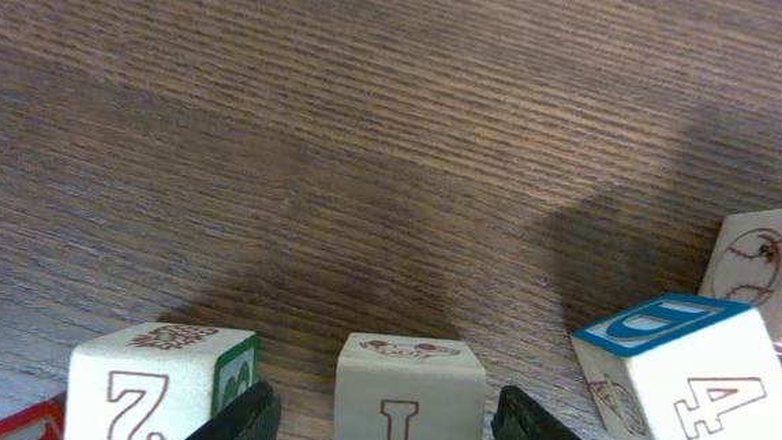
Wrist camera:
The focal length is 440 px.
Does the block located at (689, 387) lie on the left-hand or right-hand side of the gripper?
Right.
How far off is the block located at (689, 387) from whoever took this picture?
8.7 cm.
